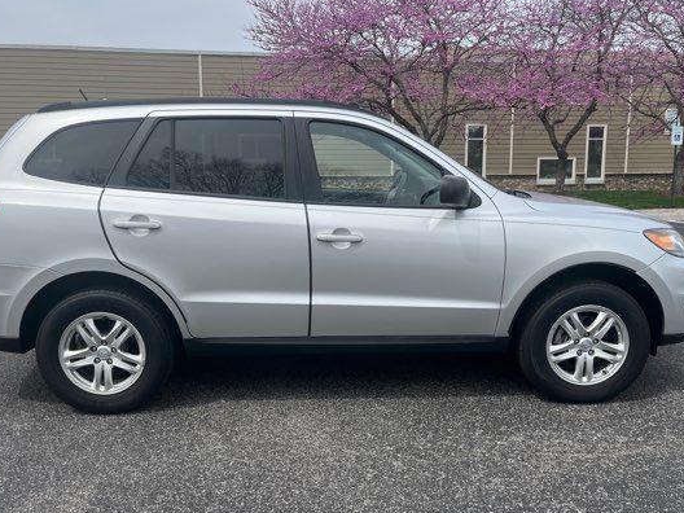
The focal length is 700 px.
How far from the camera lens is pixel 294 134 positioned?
4228mm

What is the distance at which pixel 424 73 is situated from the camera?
61.5 ft

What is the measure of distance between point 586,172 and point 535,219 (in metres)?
21.7

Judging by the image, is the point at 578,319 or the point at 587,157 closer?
the point at 578,319

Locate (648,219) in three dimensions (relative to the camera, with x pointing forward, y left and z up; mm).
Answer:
(4531, -1962, 236)

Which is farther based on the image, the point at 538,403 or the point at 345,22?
the point at 345,22

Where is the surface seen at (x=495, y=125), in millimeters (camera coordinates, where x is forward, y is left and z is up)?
(22986, -4973, 4256)

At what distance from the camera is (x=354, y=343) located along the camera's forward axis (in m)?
4.18

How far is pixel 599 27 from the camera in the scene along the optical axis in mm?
18879

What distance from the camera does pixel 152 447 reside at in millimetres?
3668

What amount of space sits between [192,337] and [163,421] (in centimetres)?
51

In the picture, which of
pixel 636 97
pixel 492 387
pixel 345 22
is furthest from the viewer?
pixel 636 97

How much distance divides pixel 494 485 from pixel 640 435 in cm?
108

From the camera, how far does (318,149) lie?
4.26 metres

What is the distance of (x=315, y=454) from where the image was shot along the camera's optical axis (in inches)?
141

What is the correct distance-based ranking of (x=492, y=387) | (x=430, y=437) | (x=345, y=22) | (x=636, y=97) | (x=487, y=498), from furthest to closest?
(x=636, y=97)
(x=345, y=22)
(x=492, y=387)
(x=430, y=437)
(x=487, y=498)

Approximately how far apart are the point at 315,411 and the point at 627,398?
1955 millimetres

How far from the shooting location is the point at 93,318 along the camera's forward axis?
4.03 meters

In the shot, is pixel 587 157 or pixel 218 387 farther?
pixel 587 157

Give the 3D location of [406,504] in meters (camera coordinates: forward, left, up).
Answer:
(3.06, -0.28, -1.09)

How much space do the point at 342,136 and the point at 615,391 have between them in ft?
7.46

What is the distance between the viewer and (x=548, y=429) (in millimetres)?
3884

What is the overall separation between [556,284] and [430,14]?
14.0 m
